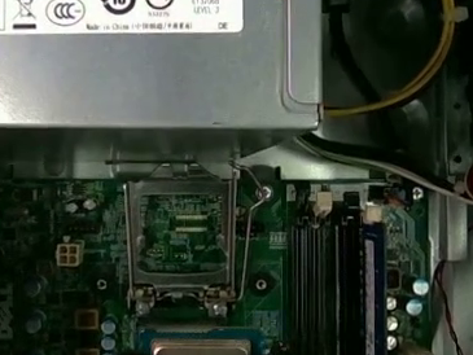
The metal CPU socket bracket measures five centimetres across.
